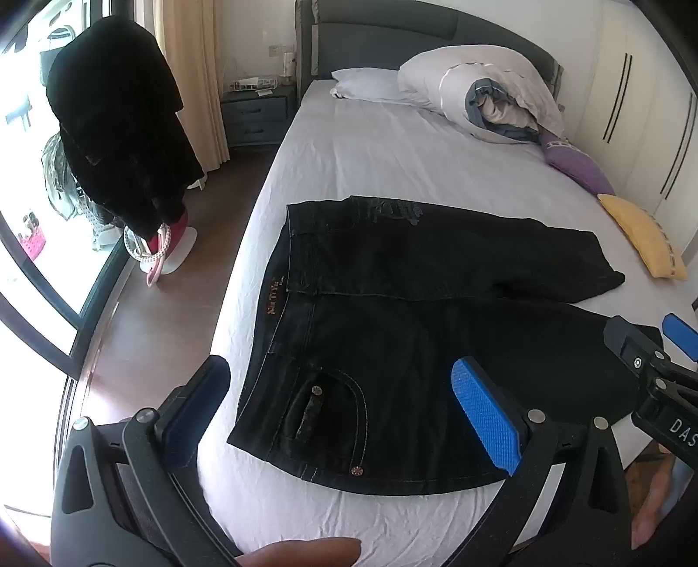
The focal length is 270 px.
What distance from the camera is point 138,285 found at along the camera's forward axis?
110.4cm

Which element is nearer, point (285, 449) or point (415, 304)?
point (285, 449)

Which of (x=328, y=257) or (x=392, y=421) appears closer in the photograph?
(x=392, y=421)

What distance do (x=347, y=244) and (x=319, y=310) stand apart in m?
0.117

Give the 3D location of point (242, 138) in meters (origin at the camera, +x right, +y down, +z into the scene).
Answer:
(-0.699, -1.052, 1.647)

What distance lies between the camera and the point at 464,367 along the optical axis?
100mm

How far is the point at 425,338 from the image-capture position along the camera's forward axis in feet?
1.005

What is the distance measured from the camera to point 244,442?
209 mm

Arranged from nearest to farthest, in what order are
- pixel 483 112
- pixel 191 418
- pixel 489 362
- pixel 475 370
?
1. pixel 191 418
2. pixel 475 370
3. pixel 489 362
4. pixel 483 112

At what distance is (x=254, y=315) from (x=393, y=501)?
26.9cm

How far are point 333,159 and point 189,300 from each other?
2.898 feet

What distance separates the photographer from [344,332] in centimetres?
30.8

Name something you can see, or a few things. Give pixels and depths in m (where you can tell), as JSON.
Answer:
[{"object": "white bed sheet", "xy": [371, 162], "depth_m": 0.609}, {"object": "nightstand", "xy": [258, 114], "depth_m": 1.485}, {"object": "stand", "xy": [118, 127]}]

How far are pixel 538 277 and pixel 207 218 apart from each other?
1.568m

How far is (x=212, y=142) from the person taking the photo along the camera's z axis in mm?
1489

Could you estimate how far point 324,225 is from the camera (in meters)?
0.408

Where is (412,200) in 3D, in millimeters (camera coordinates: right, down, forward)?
(144, -167, 508)

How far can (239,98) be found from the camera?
138.7 cm
